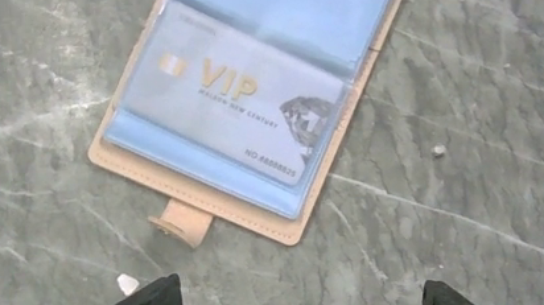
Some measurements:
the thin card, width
5.4 centimeters
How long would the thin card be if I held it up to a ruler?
9.0 centimeters
